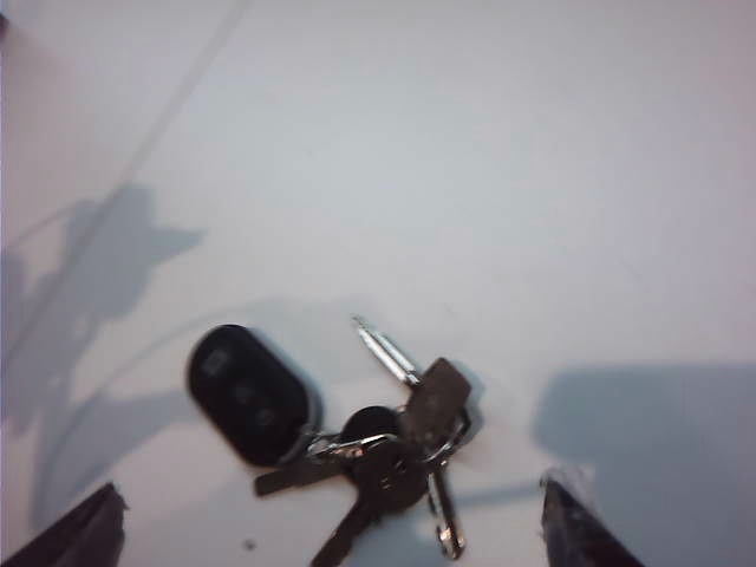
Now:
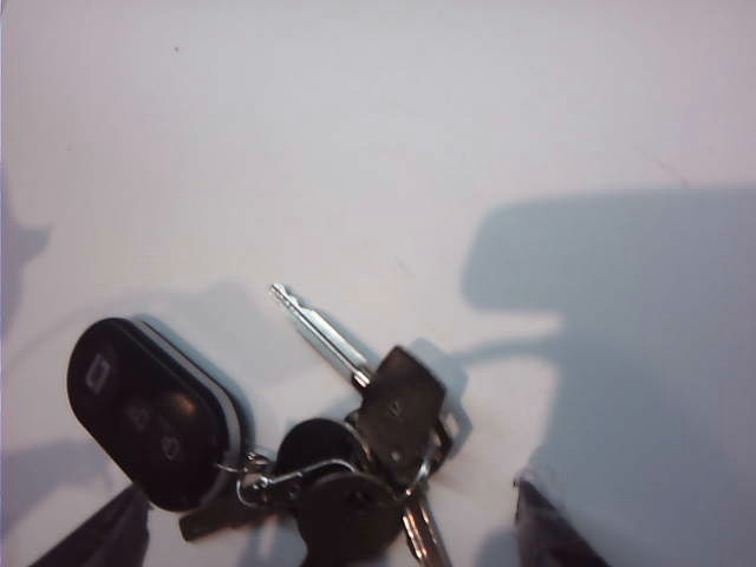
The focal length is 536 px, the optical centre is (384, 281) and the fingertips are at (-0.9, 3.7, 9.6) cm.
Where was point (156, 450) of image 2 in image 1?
[252, 419]
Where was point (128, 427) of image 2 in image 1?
[232, 400]
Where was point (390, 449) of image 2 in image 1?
[425, 430]
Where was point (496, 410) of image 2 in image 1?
[504, 412]
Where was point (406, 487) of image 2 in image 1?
[433, 454]
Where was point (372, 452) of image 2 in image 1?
[412, 433]
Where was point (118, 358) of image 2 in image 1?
[233, 352]
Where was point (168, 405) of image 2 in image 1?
[268, 387]
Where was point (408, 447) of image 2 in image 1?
[438, 429]
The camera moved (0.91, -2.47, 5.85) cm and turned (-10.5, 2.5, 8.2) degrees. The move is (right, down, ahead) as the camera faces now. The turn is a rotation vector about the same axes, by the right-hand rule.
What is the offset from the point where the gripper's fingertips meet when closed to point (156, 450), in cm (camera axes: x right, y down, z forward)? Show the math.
In image 1: (252, 419)
Lens distortion: small
Without the rotation = (252, 419) rotated by (10.5, -2.5, -8.2) degrees = (245, 338)
Parallax in y = 338 - 450 = -112 px
Pixels from centre = 338 - 281 = 57 px
Depth = (focal length × move down - pixels from centre × move ahead) / parallax = (536 × (-2.47) - 57 × 5.85) / (-112) = (-1323.92 - 333.45) / (-112) = -1657.37 / (-112) = 14.8 cm
Right of the camera = (x - centre x) × depth / focal length = (156 - 384) × 14.8 / 536 = -6.3 cm
Down from the camera = (y - centre y) × depth / focal length = (450 - 281) × 14.8 / 536 = 4.7 cm
From the fingertips = (right, down, depth) - fingertips = (-6.3, 4.7, 14.8) - (-0.9, 3.7, 9.6) = (-5.4, 1.0, 5.2) cm
Between the fingers? no
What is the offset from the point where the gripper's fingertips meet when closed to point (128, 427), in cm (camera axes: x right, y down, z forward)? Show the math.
In image 1: (232, 400)
Lens distortion: small
Without the rotation = (232, 400) rotated by (10.5, -2.5, -8.2) degrees = (222, 323)
Parallax in y = 323 - 427 = -104 px
Pixels from centre = 323 - 281 = 42 px
Depth = (focal length × move down - pixels from centre × move ahead) / parallax = (536 × (-2.47) - 42 × 5.85) / (-104) = (-1323.92 - 245.7) / (-104) = -1569.62 / (-104) = 15.1 cm
Right of the camera = (x - centre x) × depth / focal length = (128 - 384) × 15.1 / 536 = -7.2 cm
Down from the camera = (y - centre y) × depth / focal length = (427 - 281) × 15.1 / 536 = 4.1 cm
From the fingertips = (right, down, depth) - fingertips = (-7.2, 4.1, 15.1) - (-0.9, 3.7, 9.6) = (-6.3, 0.4, 5.5) cm
Between the fingers? no
